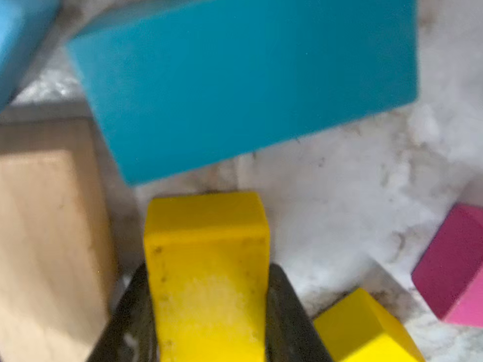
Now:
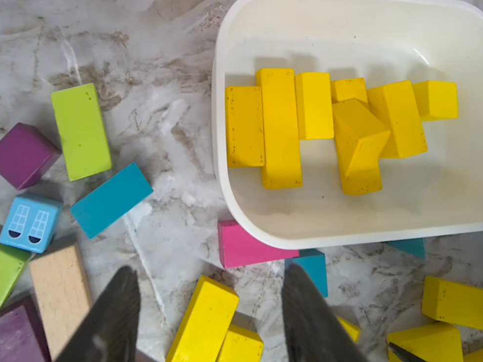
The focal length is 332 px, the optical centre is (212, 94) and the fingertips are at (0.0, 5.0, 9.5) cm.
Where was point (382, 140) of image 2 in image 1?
out of view
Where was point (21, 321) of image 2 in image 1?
out of view
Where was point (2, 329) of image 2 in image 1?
out of view
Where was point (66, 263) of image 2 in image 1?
[44, 197]
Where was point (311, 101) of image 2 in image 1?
out of view
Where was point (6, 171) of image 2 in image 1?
out of view
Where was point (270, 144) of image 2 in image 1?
out of view
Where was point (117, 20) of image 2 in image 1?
out of view
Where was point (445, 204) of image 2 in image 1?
out of view
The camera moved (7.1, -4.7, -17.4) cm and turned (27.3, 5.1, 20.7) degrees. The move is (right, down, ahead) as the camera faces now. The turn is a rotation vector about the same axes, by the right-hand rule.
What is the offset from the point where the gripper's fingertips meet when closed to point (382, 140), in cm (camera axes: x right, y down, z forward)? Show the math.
Match in image 1: out of view, so can't triangulate
Depth ≈ 25.0 cm
Right of the camera ≈ 12.8 cm
Down from the camera ≈ 3.2 cm
From the fingertips = (right, down, depth) - fingertips = (12.8, 3.2, 25.0) - (0.0, 5.0, 9.5) = (12.8, -1.8, 15.5) cm
Is that point where the fingertips would close? no
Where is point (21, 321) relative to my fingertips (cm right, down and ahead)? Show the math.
Match in image 1: out of view, so can't triangulate
Depth ≈ 20.9 cm
Right of the camera ≈ -12.0 cm
Down from the camera ≈ 13.4 cm
From the fingertips = (right, down, depth) - fingertips = (-12.0, 13.4, 20.9) - (0.0, 5.0, 9.5) = (-12.0, 8.4, 11.4) cm
Is that point where the fingertips would close? no
